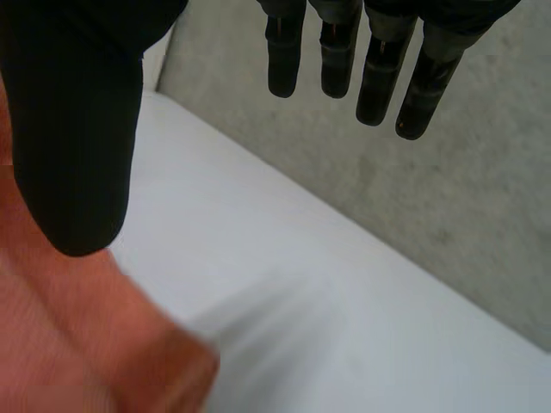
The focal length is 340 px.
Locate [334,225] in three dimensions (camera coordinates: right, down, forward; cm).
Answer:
(11.4, 4.1, 62.5)

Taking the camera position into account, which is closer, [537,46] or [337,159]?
[537,46]

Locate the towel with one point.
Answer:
(69,345)

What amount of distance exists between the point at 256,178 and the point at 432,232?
0.341 m

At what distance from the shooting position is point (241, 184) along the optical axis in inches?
24.15

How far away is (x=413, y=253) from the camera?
63.0cm

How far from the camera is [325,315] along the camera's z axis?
0.401 metres

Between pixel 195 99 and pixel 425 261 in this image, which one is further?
pixel 195 99

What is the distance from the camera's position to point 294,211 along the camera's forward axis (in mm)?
608

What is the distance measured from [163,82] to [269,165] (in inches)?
15.79

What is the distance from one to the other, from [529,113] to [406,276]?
1.033 feet

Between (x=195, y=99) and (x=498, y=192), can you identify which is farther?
(x=195, y=99)

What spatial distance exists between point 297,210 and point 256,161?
186 mm

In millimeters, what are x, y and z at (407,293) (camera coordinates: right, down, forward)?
(210, 140, 524)

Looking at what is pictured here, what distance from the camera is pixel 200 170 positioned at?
59.0 centimetres

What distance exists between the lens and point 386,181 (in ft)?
2.094

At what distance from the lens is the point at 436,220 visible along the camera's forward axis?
60.2 cm

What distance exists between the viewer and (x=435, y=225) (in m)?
0.605
